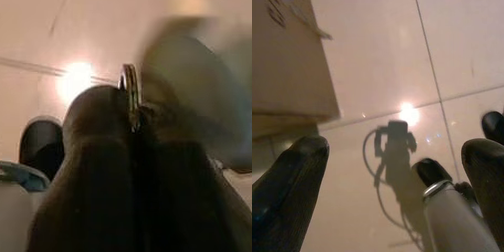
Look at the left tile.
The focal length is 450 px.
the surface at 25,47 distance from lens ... 0.594 m
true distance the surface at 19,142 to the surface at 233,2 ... 0.346 m
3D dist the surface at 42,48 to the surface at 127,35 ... 0.118 m
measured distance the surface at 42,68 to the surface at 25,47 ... 0.039 m
